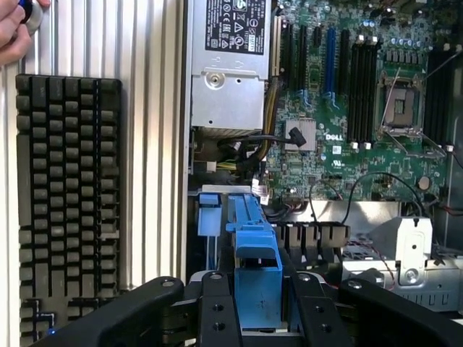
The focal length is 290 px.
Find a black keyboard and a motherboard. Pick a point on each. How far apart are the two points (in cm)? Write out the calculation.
Black keyboard: pixel (68, 115), depth ≈ 35.5 cm
Motherboard: pixel (365, 97), depth ≈ 41.4 cm
Difference across the image ≈ 40.4 cm
Depth difference = 41.4 − 35.5 = 5.9 cm
Straight-line distance = √(difference across the image² + depth difference²) = √(40.4² + 5.9²) = 40.8 cm
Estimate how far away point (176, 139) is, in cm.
40.2
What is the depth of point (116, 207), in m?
0.377
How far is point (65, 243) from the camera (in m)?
0.367
